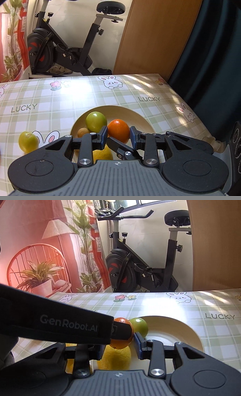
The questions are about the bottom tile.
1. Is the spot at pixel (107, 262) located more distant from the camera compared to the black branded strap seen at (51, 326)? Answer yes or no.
yes
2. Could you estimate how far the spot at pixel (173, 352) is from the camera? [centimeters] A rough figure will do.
approximately 8 cm
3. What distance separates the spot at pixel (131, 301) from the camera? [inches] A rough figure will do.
approximately 16 in
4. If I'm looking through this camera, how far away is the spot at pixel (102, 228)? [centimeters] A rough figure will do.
approximately 133 cm
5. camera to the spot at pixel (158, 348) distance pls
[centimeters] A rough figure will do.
approximately 8 cm
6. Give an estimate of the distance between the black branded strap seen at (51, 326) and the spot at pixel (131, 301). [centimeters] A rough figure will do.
approximately 36 cm
